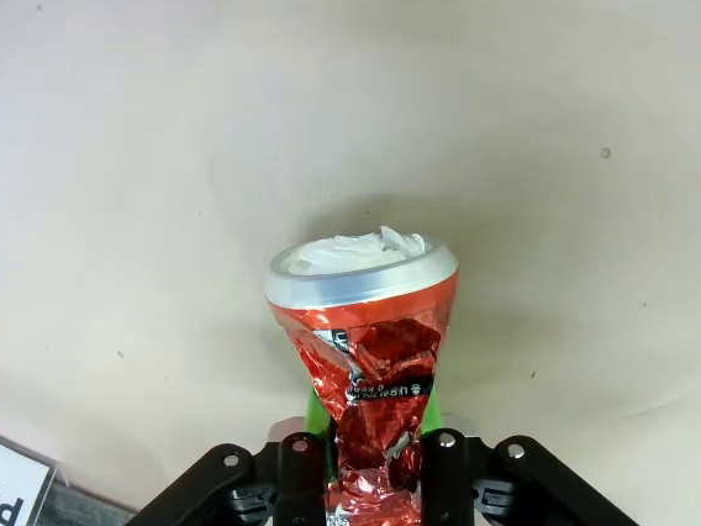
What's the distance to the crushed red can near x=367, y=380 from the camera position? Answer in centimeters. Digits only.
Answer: 10.3
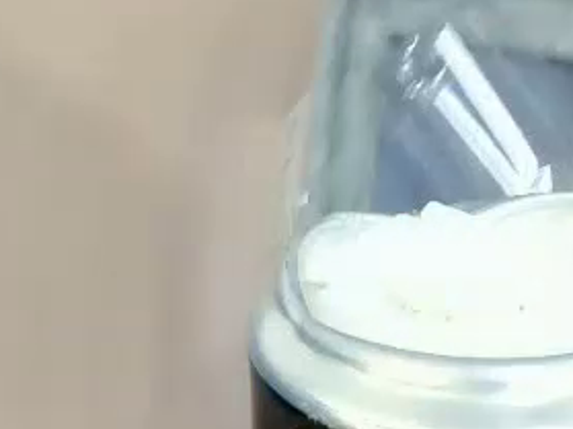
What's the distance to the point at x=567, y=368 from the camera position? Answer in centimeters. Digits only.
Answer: 8.3
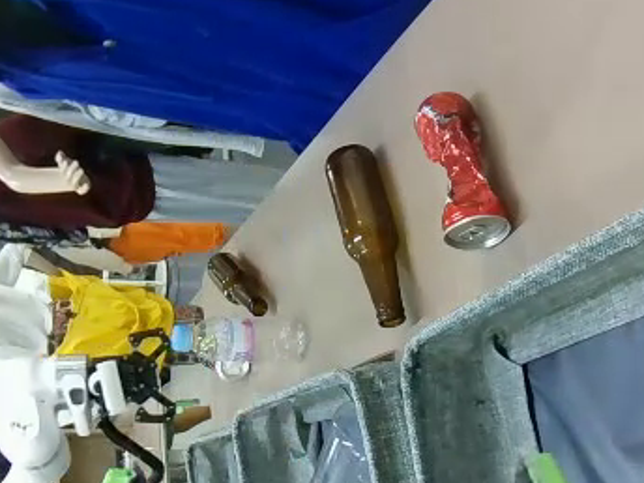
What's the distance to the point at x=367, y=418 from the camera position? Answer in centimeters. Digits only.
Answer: 52.7
